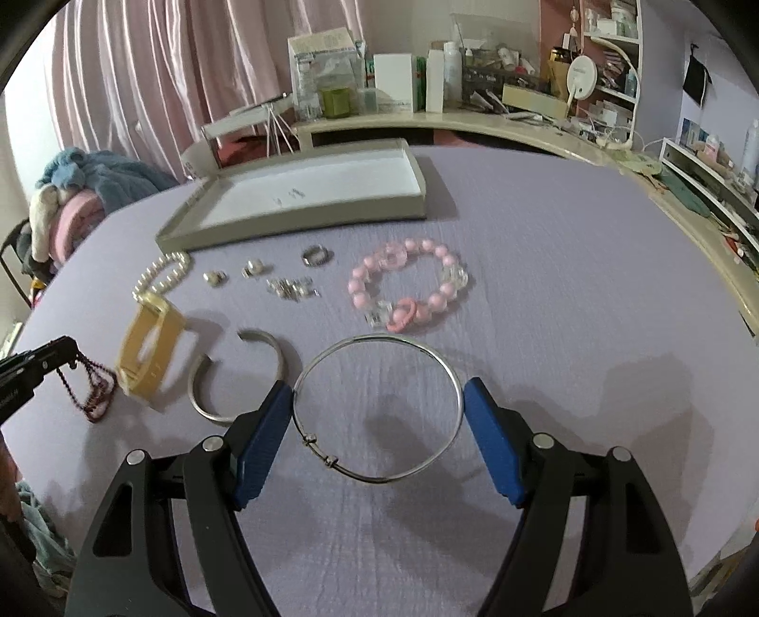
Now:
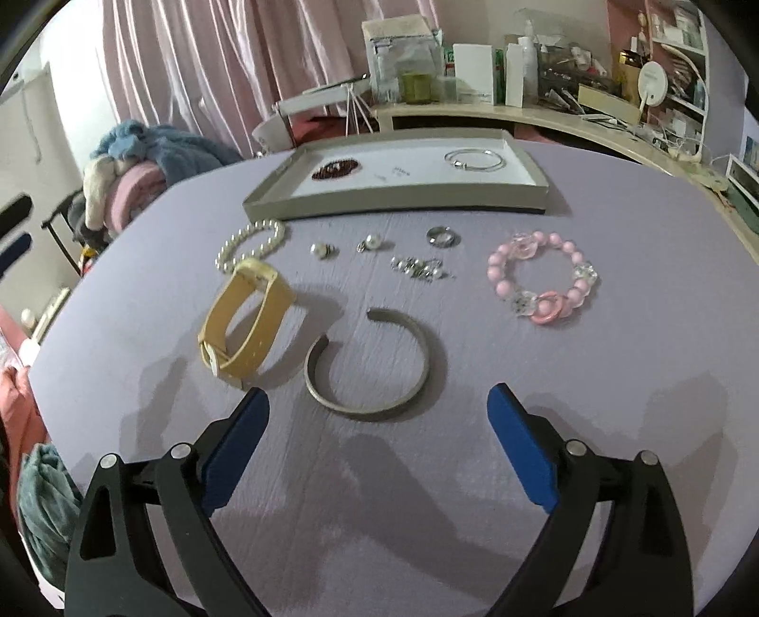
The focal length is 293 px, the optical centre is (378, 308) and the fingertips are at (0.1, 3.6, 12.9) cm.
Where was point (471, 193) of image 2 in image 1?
[355, 209]
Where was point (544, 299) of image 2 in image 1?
[399, 308]
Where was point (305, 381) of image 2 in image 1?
[190, 396]
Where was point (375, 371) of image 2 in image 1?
[247, 384]
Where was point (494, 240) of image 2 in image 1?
[364, 254]
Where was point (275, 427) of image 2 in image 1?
[171, 438]
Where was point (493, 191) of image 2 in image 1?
[375, 205]
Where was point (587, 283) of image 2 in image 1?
[455, 286]
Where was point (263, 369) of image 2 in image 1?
[165, 388]
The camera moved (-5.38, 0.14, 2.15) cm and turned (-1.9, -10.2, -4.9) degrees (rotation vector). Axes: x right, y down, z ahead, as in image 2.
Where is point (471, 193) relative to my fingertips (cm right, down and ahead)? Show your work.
In image 1: (355, 209)
Lens distortion: too large to triangulate
Depth ≈ 22.5 cm
Right of the camera ≈ 7.8 cm
Down from the camera ≈ -9.7 cm
From the fingertips = (right, down, depth) − fingertips = (7.8, -9.7, 22.5) − (0.1, 3.6, 12.9) = (7.7, -13.3, 9.6) cm
Between the fingers? no
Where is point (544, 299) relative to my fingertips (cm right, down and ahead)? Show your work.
In image 1: (399, 308)
Lens distortion: too large to triangulate
Depth ≈ 15.6 cm
Right of the camera ≈ 10.0 cm
Down from the camera ≈ -0.5 cm
From the fingertips = (right, down, depth) − fingertips = (10.0, -0.5, 15.6) − (0.1, 3.6, 12.9) = (9.9, -4.1, 2.7) cm
Between the fingers? no
